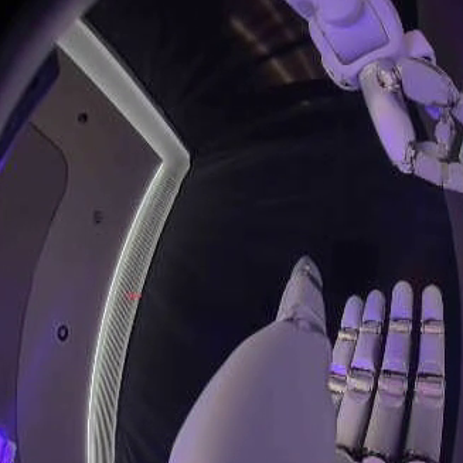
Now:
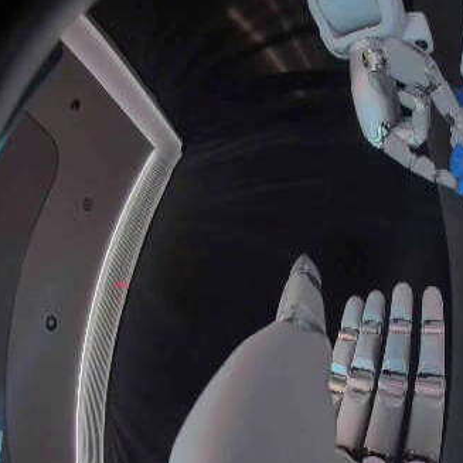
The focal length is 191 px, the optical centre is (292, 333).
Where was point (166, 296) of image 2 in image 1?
[176, 307]
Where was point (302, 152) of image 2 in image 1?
[308, 162]
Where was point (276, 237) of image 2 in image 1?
[285, 249]
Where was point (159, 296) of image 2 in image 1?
[169, 307]
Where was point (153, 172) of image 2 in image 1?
[162, 184]
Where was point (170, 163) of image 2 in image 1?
[179, 175]
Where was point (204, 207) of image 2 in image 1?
[213, 219]
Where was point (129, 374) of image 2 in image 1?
[140, 383]
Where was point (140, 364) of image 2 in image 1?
[152, 374]
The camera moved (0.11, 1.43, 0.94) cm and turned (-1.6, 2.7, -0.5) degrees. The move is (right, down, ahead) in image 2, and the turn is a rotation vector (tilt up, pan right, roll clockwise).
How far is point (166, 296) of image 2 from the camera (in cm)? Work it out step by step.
Same point in image 1: (176, 307)
Lens distortion: too large to triangulate
Estimated depth ≈ 88.2 cm
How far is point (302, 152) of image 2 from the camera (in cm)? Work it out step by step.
Same point in image 1: (308, 162)
Lens distortion: too large to triangulate
Estimated depth ≈ 83.1 cm
